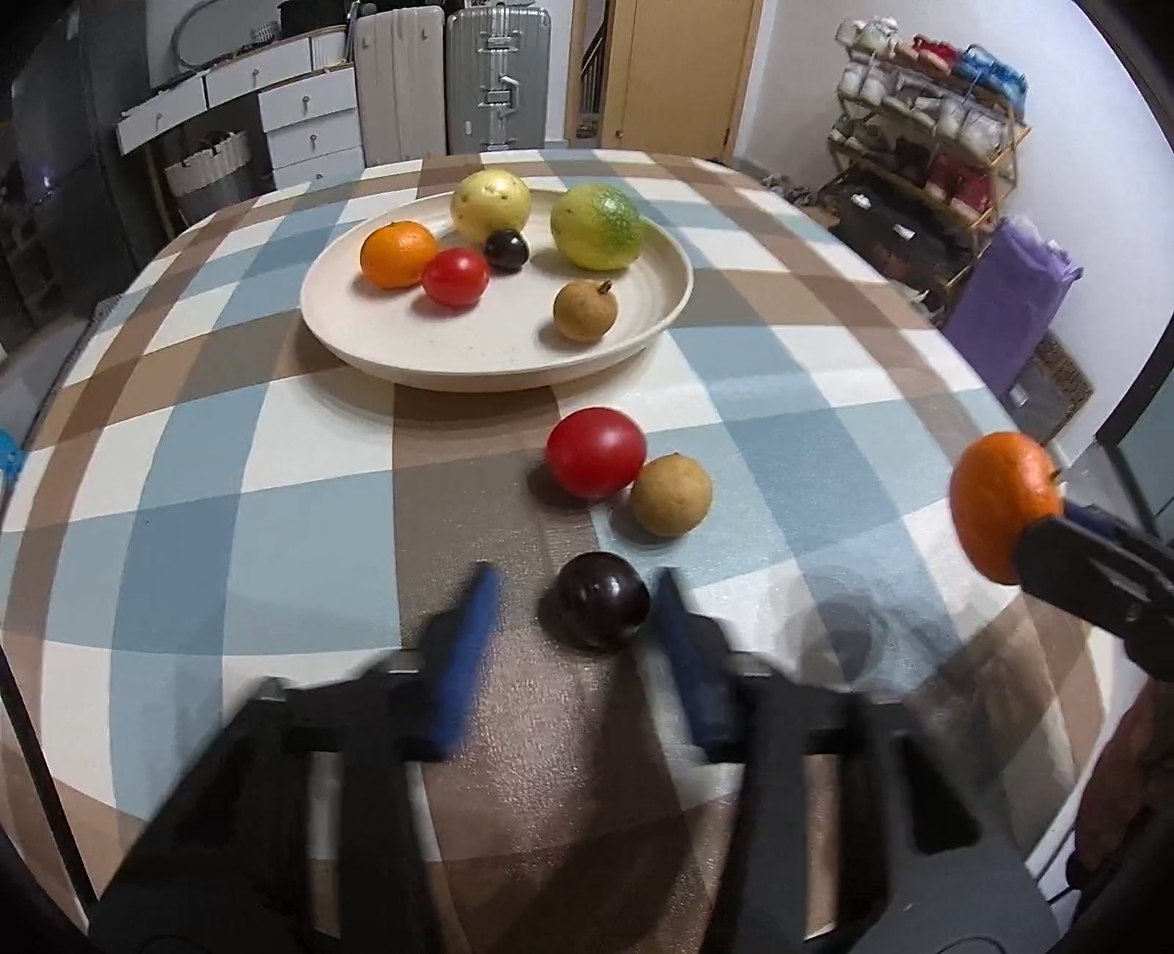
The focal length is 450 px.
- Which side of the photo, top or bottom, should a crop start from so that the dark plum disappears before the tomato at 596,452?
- Bottom.
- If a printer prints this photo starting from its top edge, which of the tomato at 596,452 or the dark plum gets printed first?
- The tomato.
